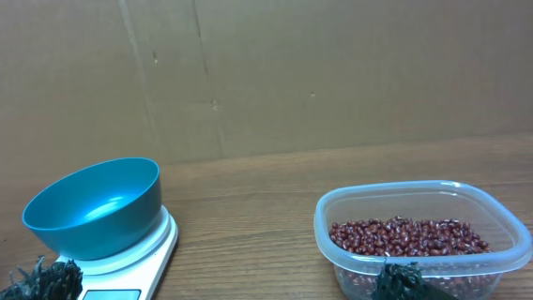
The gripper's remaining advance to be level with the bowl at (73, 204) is 30cm.
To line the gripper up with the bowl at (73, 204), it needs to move 23cm to the left.
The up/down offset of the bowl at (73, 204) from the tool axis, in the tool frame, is 16cm down.
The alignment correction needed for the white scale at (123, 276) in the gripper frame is 12cm to the left and 18cm down.
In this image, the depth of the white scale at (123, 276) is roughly 34cm.
